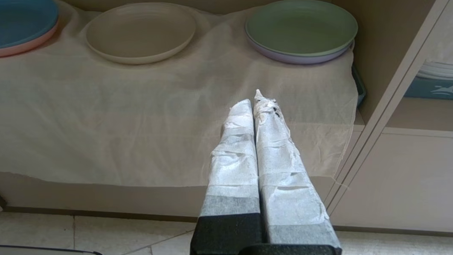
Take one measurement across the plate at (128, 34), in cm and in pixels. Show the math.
Actual size ≈ 19.9 cm
Edge pixels: (86, 37), (196, 30)
Size in the image = sqrt((196 - 86)^2 + (37 - 30)^2) = 110 px
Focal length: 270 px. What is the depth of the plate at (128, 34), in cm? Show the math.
Depth = focal length * actual size / size in the image = 270 * 19.9 / 110 = 48.8 cm
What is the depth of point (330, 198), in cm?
60.8
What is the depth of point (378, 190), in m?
0.580
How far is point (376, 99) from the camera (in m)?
0.430
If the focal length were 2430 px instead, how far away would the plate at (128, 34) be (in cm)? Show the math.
Depth = focal length * actual size / size in the image = 2430 * 19.9 / 110 = 439.6 cm
